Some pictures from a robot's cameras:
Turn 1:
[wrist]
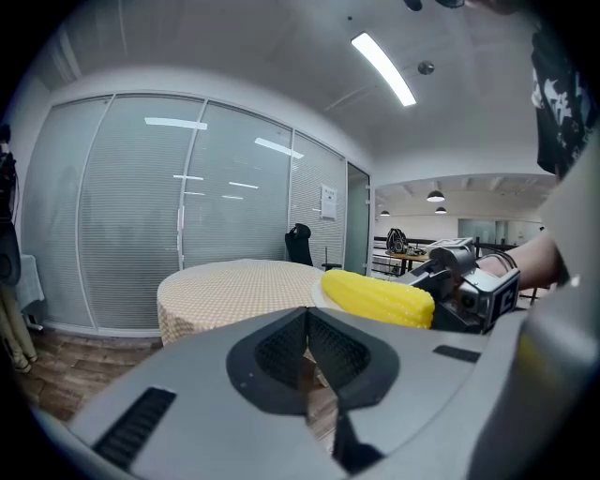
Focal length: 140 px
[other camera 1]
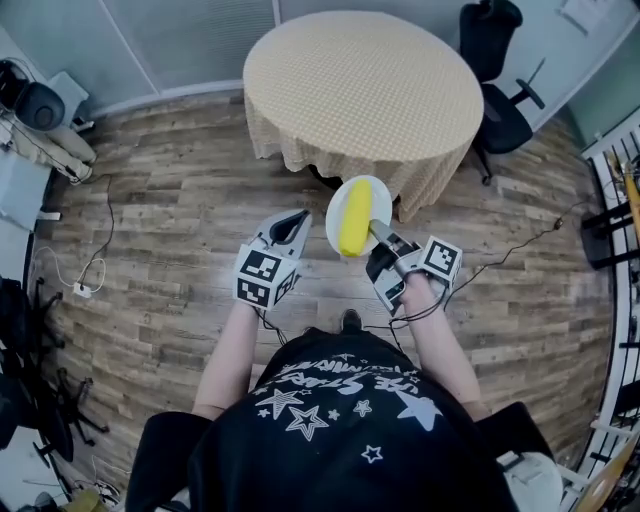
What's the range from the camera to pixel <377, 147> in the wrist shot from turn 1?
About 261.7cm.

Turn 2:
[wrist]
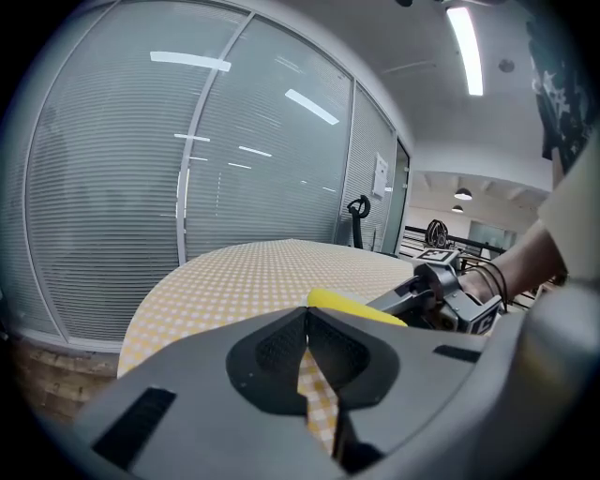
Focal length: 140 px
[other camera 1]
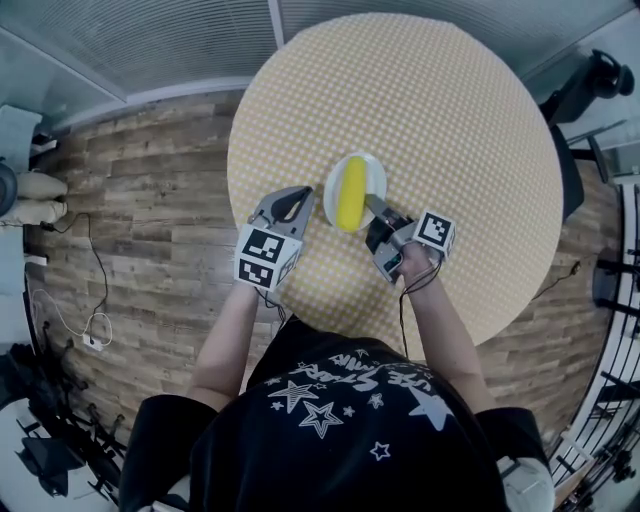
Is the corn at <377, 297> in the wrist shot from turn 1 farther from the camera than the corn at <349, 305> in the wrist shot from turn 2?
Nope.

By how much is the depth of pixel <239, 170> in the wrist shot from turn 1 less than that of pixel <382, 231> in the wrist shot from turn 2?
53.1cm.

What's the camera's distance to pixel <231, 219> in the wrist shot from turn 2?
About 67.0cm.

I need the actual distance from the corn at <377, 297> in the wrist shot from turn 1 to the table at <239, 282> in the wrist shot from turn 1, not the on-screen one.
About 70.6cm.

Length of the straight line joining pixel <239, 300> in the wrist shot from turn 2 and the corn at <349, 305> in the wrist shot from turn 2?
About 19.7cm.

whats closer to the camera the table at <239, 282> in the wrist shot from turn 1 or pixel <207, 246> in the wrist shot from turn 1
The table at <239, 282> in the wrist shot from turn 1.

